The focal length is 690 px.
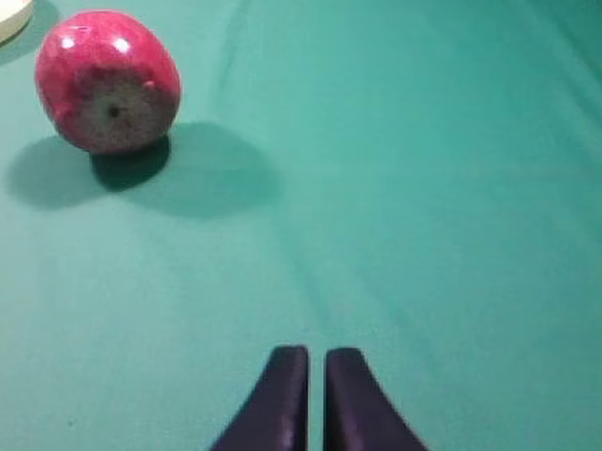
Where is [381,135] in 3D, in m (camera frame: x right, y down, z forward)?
(0.049, -0.056, 0.422)

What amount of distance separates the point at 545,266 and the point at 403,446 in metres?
0.266

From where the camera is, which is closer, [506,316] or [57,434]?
[57,434]

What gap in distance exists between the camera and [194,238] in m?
0.354

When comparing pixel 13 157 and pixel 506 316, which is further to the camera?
pixel 13 157

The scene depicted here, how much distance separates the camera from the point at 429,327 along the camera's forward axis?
0.998 ft

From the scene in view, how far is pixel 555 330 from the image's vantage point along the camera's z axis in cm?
30.1

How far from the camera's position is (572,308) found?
0.310 meters

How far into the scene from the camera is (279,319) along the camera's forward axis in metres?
0.311

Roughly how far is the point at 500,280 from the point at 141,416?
172 millimetres

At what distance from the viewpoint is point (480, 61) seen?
492mm

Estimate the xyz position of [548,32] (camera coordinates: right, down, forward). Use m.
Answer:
(0.190, -0.149, 0.525)

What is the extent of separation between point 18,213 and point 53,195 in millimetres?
21

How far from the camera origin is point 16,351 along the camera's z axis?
0.991 feet

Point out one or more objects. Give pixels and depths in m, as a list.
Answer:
- apple [107,81]: 0.362 m

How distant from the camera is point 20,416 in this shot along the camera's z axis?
27.7 centimetres

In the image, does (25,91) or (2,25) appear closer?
(25,91)

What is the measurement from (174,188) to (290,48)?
0.606 ft
